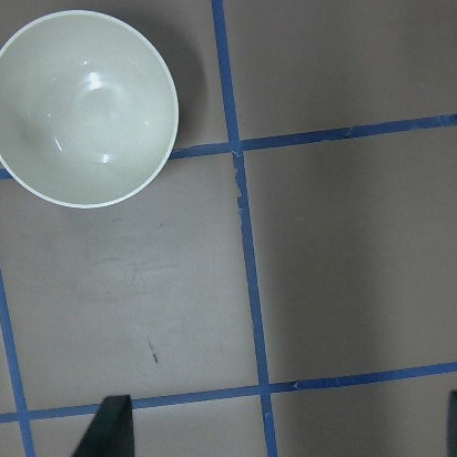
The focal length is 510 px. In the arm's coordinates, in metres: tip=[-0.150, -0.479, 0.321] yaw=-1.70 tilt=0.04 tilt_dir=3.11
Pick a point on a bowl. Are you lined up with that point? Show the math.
Bowl: at (80, 100)
Where the gripper would land: (259, 230)
Error right in the image ~ -0.160 m
Error up in the image ~ 0.122 m
Image right, in the arm's axes = (cos(yaw), sin(yaw)) = (cos(-1.70), sin(-1.70)) = (-0.129, -0.992)
Image up, in the arm's axes = (-sin(yaw), cos(yaw)) = (0.992, -0.129)
Move = error right * image right + error up * image up = -0.160 * (-0.129, -0.992) + 0.122 * (0.992, -0.129) = (0.142, 0.143) m
Target = tip + move = (-0.150, -0.479) + (0.142, 0.143) = (-0.008, -0.336) m
Length of the move = sqrt(0.142**2 + 0.143**2) = 0.202 m
Lined up (within 0.02 m)? 0.202 >= 0.02, so no
